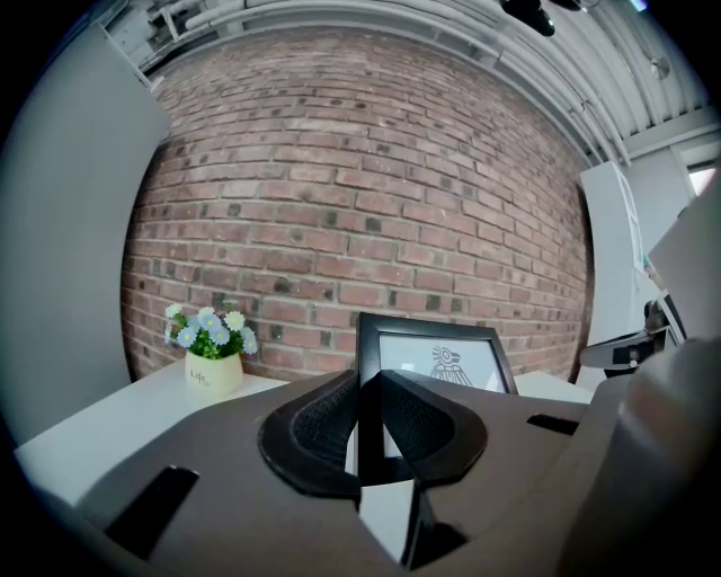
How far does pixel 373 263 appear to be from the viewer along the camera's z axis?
15.96 inches

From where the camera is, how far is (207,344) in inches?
9.03

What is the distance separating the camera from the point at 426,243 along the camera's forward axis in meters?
0.42

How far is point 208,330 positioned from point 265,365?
196mm

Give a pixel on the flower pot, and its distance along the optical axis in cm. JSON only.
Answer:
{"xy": [212, 364], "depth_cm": 24.2}

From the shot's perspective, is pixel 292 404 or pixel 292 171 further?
pixel 292 171

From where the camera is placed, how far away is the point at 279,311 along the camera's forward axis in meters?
0.38

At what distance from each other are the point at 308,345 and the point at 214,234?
378 millimetres

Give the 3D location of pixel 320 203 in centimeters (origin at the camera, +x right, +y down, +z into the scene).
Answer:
(-10.4, -20.6, 38.5)

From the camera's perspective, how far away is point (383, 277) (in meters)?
0.41

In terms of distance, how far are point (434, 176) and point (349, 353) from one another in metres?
0.54

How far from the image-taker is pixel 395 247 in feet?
1.35

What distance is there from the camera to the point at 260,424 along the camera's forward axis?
45 mm

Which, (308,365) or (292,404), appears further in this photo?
(308,365)

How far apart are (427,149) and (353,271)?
0.44m

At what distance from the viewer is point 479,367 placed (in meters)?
0.13

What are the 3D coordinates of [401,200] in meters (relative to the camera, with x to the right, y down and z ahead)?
(0.099, -0.229, 0.411)

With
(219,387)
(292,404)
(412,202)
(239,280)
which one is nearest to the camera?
(292,404)
